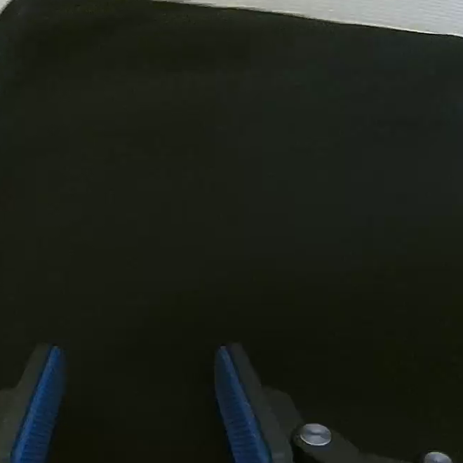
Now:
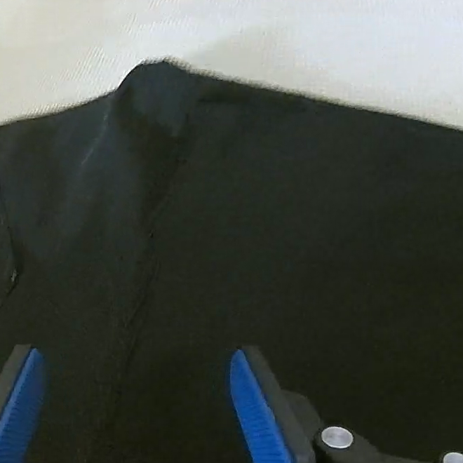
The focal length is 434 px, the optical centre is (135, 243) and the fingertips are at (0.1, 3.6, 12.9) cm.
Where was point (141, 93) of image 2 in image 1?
[22, 8]
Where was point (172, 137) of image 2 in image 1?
[40, 43]
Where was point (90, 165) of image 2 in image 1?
out of view
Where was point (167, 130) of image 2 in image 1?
[37, 39]
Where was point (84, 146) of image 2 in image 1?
out of view
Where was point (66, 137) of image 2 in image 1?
out of view
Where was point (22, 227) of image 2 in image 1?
out of view
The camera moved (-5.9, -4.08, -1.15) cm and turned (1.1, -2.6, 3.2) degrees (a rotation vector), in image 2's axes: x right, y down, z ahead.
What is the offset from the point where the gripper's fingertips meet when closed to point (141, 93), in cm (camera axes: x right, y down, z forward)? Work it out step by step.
In image 1: (22, 8)
Lens distortion: too large to triangulate
Estimated depth ≈ 21.1 cm
Right of the camera ≈ 0.3 cm
Down from the camera ≈ -7.6 cm
From the fingertips = (right, down, depth) - fingertips = (0.3, -7.6, 21.1) - (0.1, 3.6, 12.9) = (0.2, -11.2, 8.2) cm
Between the fingers? no
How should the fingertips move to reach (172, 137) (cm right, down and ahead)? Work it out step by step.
In image 1: (40, 43)
Lens distortion: too large to triangulate
Estimated depth ≈ 20.5 cm
Right of the camera = (x - centre x) · depth / focal length = (172 - 135) · 20.5 / 434 = 1.7 cm
Down from the camera = (y - centre y) · depth / focal length = (137 - 243) · 20.5 / 434 = -5.0 cm
From the fingertips = (right, down, depth) - fingertips = (1.7, -5.0, 20.5) - (0.1, 3.6, 12.9) = (1.6, -8.6, 7.6) cm
Between the fingers? no
